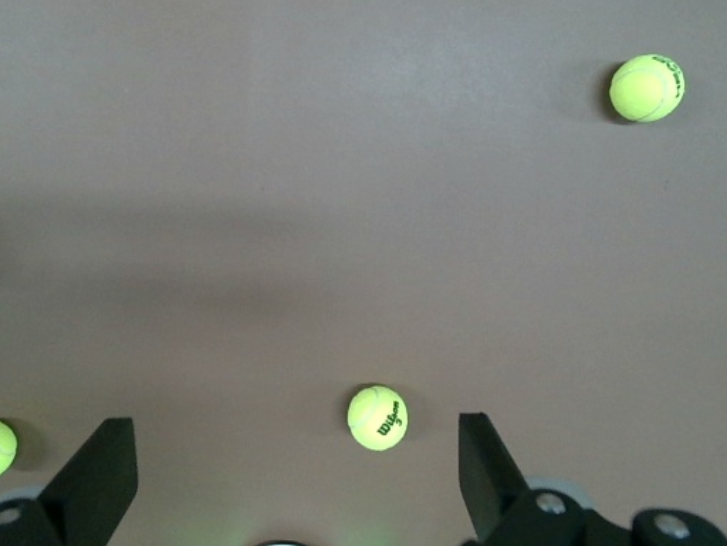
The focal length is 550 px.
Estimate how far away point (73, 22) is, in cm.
58.8
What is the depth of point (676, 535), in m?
0.092
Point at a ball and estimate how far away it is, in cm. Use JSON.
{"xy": [648, 84], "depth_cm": 53.5}
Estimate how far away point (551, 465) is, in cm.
67.0
